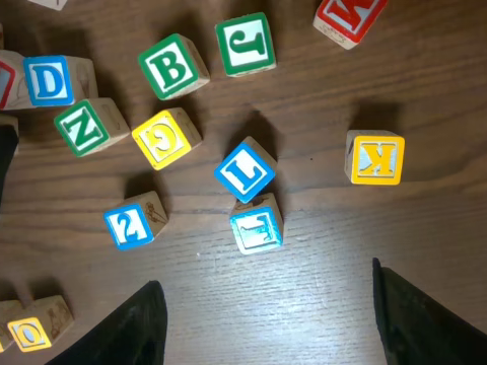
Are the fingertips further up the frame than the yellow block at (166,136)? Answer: no
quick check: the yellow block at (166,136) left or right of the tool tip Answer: left
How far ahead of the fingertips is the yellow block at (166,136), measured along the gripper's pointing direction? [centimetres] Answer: 13 centimetres
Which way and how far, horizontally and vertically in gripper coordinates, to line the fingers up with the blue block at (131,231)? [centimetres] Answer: 9 centimetres left / 6 centimetres down
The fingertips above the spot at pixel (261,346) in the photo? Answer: yes
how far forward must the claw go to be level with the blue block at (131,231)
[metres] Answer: 0.12 metres
